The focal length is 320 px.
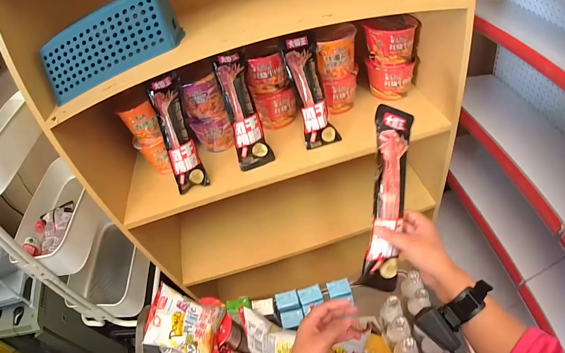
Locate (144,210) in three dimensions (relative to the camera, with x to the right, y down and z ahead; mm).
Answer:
(-348, 82, 737)

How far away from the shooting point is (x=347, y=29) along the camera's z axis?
0.684 m

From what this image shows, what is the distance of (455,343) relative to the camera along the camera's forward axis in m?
0.316

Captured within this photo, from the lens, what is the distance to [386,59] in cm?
71.3

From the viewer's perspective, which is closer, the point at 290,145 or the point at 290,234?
the point at 290,145

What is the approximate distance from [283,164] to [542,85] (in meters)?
0.929

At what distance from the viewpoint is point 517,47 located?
0.532 metres

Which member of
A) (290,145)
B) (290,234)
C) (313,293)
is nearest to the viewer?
(313,293)

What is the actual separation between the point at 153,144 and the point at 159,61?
0.884ft

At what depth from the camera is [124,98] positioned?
72.4 cm

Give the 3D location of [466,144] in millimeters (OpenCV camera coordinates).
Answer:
(704, -131, 1081)

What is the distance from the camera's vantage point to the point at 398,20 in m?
0.683

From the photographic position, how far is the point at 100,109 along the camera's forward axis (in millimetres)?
718

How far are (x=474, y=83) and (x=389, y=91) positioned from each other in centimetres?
65.5

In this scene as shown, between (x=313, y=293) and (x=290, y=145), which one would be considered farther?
(x=290, y=145)

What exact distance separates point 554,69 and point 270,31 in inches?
22.25

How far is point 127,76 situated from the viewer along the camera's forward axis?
0.469 meters

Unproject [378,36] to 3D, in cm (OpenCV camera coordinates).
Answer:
(21.3, -33.3, 67.4)

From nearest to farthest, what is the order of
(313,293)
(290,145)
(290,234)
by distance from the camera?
1. (313,293)
2. (290,145)
3. (290,234)

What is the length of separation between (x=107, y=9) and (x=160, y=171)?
43.4 cm

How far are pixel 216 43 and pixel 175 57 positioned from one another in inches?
2.89

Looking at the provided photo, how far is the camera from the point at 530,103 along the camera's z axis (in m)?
0.866
